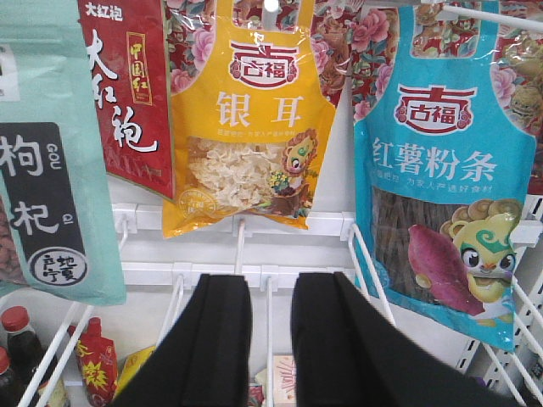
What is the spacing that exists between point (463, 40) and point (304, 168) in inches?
7.87

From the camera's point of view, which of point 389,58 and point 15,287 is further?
point 389,58

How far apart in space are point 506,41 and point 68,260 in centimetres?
37.8

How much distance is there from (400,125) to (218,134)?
0.616 feet

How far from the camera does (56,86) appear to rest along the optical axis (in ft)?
0.65

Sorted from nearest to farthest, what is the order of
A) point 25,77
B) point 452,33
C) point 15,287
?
1. point 25,77
2. point 15,287
3. point 452,33

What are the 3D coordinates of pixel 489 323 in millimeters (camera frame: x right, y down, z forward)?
(245, 147, 466)

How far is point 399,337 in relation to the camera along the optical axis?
0.267 ft

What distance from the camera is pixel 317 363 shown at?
0.08 metres

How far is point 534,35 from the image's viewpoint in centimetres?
34.7

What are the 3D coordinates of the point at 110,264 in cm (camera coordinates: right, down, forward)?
(-9.5, 4.4, 25.3)

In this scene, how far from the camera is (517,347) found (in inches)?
28.82

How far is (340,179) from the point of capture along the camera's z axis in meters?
0.54

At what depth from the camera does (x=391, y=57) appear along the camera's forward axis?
16.80 inches

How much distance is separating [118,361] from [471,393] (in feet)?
2.38

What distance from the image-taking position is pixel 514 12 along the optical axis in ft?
1.14

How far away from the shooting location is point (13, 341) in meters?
0.56

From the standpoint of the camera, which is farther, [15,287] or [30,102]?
[15,287]

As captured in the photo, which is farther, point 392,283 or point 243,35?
point 392,283

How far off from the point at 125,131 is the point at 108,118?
0.02 metres

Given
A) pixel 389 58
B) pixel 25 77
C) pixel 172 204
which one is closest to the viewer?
pixel 25 77

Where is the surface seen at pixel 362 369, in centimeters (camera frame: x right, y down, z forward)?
(1.7, 3.2, 7.6)

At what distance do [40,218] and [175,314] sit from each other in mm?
328
